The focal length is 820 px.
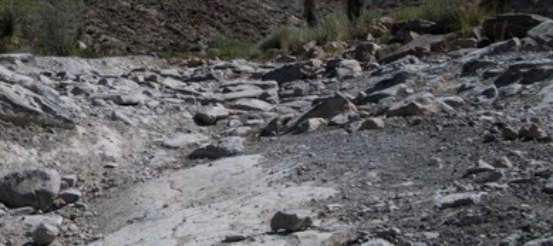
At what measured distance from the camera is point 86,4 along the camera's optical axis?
2401 cm

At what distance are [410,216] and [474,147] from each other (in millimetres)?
1253

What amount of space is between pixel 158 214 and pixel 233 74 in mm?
6442

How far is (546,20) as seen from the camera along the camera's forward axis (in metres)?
9.48

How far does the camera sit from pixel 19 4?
1479 centimetres

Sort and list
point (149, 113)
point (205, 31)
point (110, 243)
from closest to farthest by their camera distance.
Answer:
point (110, 243)
point (149, 113)
point (205, 31)

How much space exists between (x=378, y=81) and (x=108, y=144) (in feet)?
10.4

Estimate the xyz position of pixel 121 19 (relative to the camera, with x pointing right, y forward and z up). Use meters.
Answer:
(-4.47, 23.21, 3.00)

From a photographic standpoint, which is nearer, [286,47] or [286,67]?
[286,67]

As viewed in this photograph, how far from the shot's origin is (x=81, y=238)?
4234 mm

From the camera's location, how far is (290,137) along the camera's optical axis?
592 cm

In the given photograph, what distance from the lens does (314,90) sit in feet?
28.9

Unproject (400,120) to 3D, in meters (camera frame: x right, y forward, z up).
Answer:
(0.82, 5.78, 0.03)

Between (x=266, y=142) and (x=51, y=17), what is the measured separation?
1051 cm

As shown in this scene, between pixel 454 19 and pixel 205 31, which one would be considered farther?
pixel 205 31

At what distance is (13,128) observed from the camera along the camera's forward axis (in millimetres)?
5723

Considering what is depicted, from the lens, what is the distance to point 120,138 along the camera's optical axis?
6.23 meters

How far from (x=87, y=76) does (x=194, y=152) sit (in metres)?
3.63

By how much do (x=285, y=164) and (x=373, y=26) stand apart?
8.70 metres

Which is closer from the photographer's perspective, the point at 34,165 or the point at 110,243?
the point at 110,243

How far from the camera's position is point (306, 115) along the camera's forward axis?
636 cm

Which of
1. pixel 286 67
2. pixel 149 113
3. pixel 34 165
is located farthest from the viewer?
pixel 286 67

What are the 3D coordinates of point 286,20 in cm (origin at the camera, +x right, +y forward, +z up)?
(28, 2639, 328)
